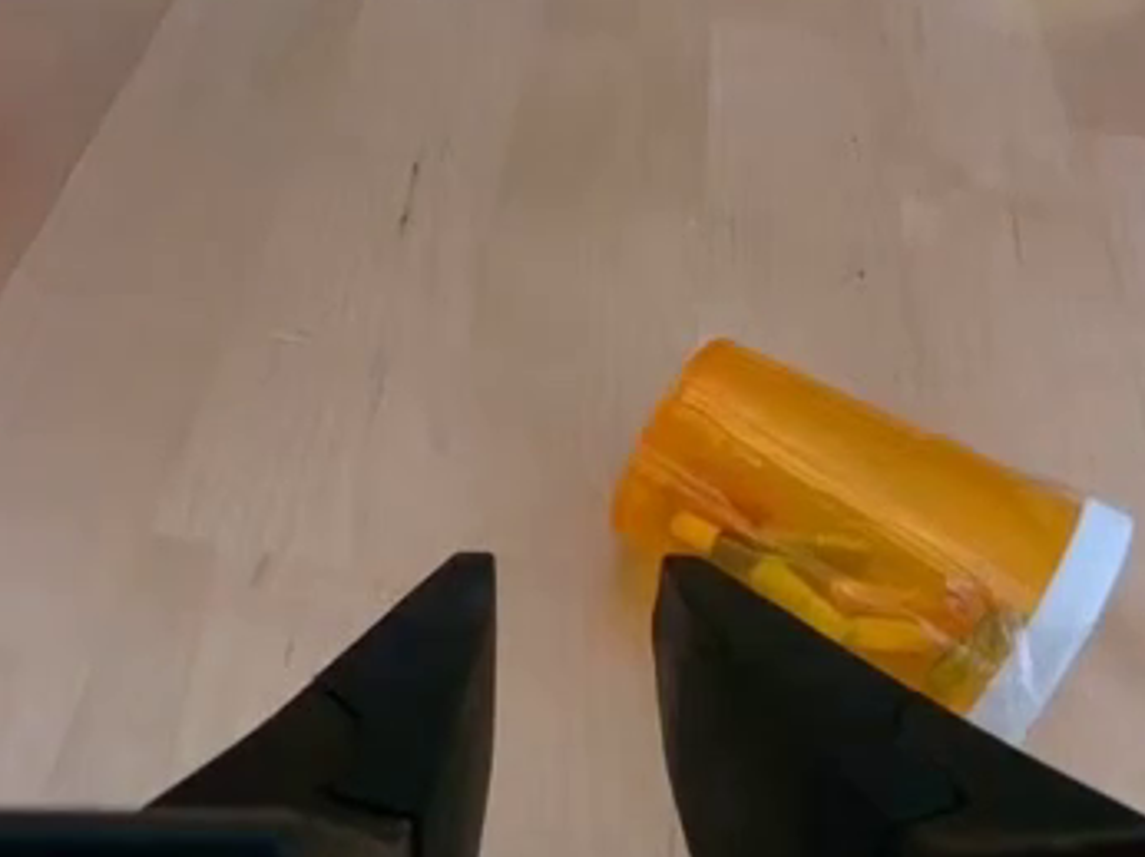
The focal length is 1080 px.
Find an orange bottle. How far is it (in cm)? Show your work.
Position in the image: (848, 534)
Edges: (643, 433), (1091, 637)
Span in the image = √((1091 - 643)² + (637 - 433)²) = 492 px
Real span ≈ 6.9 cm
Distance = focal length × real span / span in the image = 1080 × 6.9 / 492 = 15.1 cm
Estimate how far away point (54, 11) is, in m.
0.259
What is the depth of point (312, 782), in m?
0.062
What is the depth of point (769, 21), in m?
0.280
